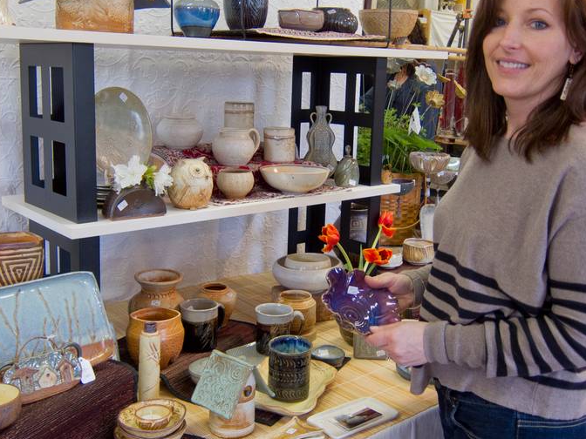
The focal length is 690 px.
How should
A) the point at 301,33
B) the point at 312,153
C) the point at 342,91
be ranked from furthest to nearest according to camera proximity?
the point at 342,91
the point at 312,153
the point at 301,33

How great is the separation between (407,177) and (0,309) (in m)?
1.87

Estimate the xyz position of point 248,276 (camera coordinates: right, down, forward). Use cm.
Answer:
(-15, 20, 241)

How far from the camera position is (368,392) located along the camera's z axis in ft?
5.16

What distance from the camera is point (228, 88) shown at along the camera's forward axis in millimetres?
2239

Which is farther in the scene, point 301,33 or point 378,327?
point 301,33

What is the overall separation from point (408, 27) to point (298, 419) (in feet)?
4.03

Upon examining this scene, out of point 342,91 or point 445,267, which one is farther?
point 342,91

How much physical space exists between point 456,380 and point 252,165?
0.92 meters

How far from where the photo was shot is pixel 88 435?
1.26 meters

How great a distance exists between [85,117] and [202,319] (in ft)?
1.78

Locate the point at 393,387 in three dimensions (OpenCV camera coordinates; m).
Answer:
(0.23, 0.39, 1.60)

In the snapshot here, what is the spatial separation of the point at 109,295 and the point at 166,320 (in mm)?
655

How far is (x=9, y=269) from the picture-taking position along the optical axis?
144 cm

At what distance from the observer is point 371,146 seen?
205 cm

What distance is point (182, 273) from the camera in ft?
7.49

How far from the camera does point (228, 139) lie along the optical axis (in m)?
1.85

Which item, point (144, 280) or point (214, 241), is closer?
point (144, 280)

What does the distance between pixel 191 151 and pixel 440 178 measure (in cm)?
114

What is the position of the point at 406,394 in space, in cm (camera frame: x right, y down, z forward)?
(26, 40, 157)

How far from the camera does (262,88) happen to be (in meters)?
2.33

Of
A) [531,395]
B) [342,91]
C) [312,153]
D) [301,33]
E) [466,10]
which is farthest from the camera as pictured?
[466,10]

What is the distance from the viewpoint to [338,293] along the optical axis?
1.40 m
